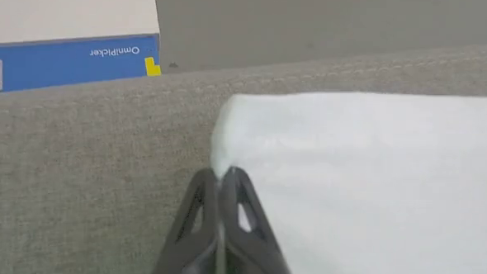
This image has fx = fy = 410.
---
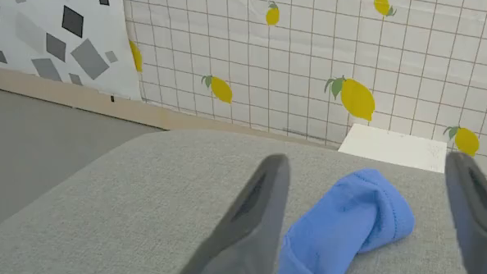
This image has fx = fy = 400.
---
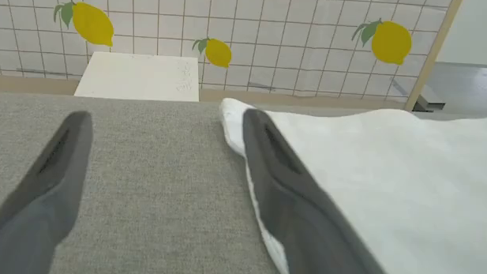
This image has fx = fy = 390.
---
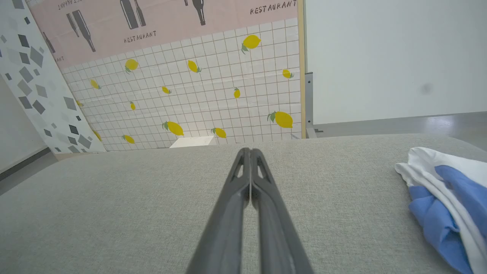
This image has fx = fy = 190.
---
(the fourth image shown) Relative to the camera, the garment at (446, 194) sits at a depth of 170 millimeters.
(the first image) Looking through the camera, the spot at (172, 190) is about 135 millimeters away.
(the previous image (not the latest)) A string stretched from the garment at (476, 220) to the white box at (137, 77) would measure 595 millimeters.
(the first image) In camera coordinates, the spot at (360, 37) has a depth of 637 millimeters.
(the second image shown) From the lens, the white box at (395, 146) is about 829 millimeters away.
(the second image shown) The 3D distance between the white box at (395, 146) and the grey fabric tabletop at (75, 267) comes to 690 millimeters.
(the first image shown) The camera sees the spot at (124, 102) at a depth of 149 millimeters.
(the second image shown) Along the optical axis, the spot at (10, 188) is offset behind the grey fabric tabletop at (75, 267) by 750 millimeters.
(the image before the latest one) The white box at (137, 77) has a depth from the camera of 714 millimeters.
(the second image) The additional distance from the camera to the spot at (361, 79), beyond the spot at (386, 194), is 581 millimeters.
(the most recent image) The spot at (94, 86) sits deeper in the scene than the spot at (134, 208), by 719 millimeters.
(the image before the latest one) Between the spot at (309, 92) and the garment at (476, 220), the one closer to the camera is the garment at (476, 220).
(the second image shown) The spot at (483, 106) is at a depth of 761 millimeters.
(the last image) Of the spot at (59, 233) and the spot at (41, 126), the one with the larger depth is the spot at (41, 126).
